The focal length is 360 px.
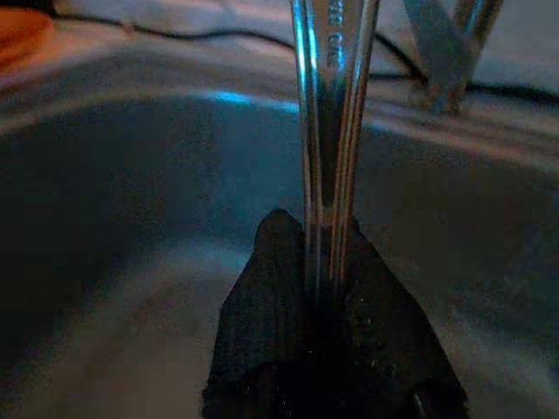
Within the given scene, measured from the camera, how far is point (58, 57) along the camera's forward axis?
274mm

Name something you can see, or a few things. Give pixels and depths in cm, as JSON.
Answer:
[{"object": "metal utensil", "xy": [334, 130], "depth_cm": 6.3}]

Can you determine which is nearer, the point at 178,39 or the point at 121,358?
the point at 121,358

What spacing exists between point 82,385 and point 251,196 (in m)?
0.183

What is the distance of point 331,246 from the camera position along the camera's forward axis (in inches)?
2.63

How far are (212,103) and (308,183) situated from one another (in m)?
0.217

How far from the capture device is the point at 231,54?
1.029 ft

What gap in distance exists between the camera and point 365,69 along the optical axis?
0.064 m

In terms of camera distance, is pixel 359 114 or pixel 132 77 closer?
pixel 359 114

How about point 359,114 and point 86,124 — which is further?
point 86,124

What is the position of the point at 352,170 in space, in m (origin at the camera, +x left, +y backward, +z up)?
(-0.013, -0.065, 0.007)

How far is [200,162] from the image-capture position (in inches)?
10.95

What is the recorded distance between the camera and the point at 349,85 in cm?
6.3

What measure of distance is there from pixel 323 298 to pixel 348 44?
4.7cm

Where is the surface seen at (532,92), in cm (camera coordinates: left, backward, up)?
(-19.7, -27.5, 9.1)

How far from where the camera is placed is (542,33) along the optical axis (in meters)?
0.260

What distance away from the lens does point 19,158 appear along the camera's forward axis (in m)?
0.202
